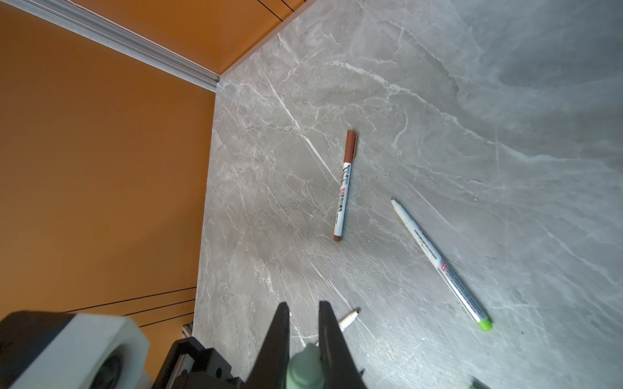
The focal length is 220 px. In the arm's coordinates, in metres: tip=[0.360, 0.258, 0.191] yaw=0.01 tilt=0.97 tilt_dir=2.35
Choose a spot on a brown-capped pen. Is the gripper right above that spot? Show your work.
Brown-capped pen: at (351, 135)
Spot straight below the gripper: (431, 267)
Error right in the image ≈ -0.080 m
Error up in the image ≈ 0.150 m
Image right, in the arm's axes = (cos(yaw), sin(yaw)) = (cos(0.01), sin(0.01)) = (1.000, 0.010)
Image up, in the arm's axes = (-sin(yaw), cos(yaw)) = (-0.010, 1.000)
Move = error right × image right + error up × image up = -0.080 × (1.000, 0.010) + 0.150 × (-0.010, 1.000) = (-0.082, 0.149) m
Target = tip + move = (0.360, 0.258) + (-0.082, 0.149) = (0.278, 0.407) m
Length of the move = √((-0.082)² + 0.149²) = 0.170 m
Lined up (within 0.02 m)? 0.170 ≥ 0.02, so no
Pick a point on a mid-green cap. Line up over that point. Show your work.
Mid-green cap: at (485, 324)
Spot straight below the gripper: (431, 267)
Error right in the image ≈ 0.039 m
Error up in the image ≈ -0.037 m
Image right, in the arm's axes = (cos(yaw), sin(yaw)) = (cos(0.01), sin(0.01)) = (1.000, 0.010)
Image up, in the arm's axes = (-sin(yaw), cos(yaw)) = (-0.010, 1.000)
Move = error right × image right + error up × image up = 0.039 × (1.000, 0.010) + (-0.037) × (-0.010, 1.000) = (0.039, -0.037) m
Target = tip + move = (0.360, 0.258) + (0.039, -0.037) = (0.399, 0.221) m
Length of the move = √(0.039² + (-0.037)²) = 0.054 m
Lined up before the move (within 0.02 m)? 0.054 ≥ 0.02, so no
